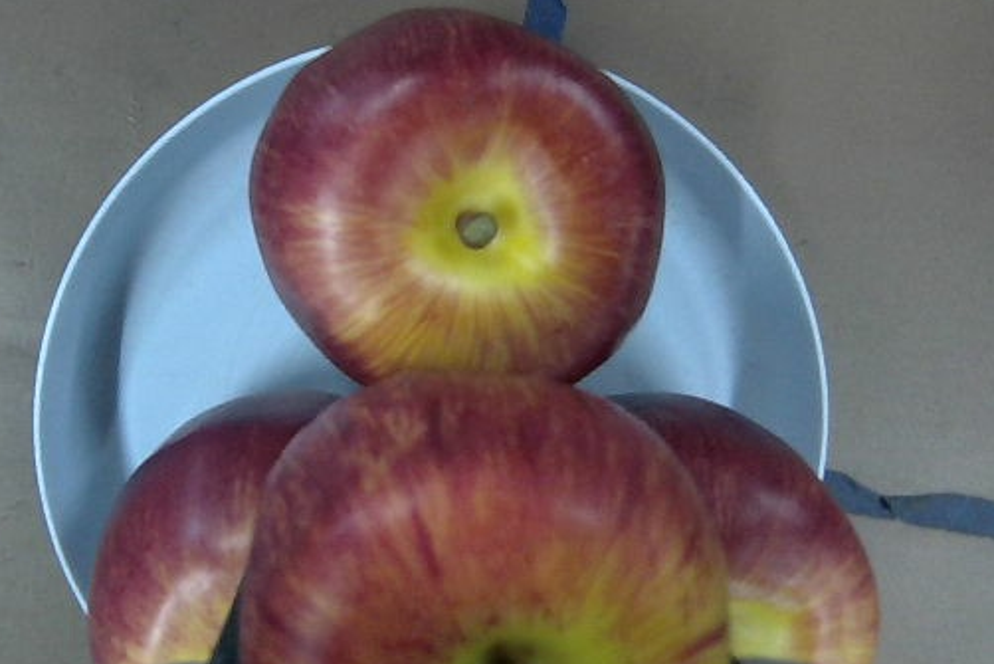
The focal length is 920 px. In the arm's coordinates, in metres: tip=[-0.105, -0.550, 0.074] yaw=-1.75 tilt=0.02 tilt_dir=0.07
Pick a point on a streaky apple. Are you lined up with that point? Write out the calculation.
Streaky apple: pixel (488, 557)
Where the gripper would land: (435, 486)
Error right in the image: about 0.001 m
Error up in the image: about 0.028 m (measured parallel to the ground, though from here the point appears below the landing spot)
Image right, in the arm's axes = (cos(yaw), sin(yaw)) = (cos(-1.75), sin(-1.75)) = (-0.178, -0.984)
Image up, in the arm's axes = (-sin(yaw), cos(yaw)) = (0.984, -0.178)
Move = error right * image right + error up * image up = 0.001 * (-0.178, -0.984) + 0.028 * (0.984, -0.178) = (0.027, -0.006) m
Goal = tip + move = (-0.105, -0.550) + (0.027, -0.006) = (-0.078, -0.556) m
Length of the move = sqrt(0.027^2 + (-0.006)^2) = 0.028 m
Lined up (within 0.02 m)? 0.028 >= 0.02, so no
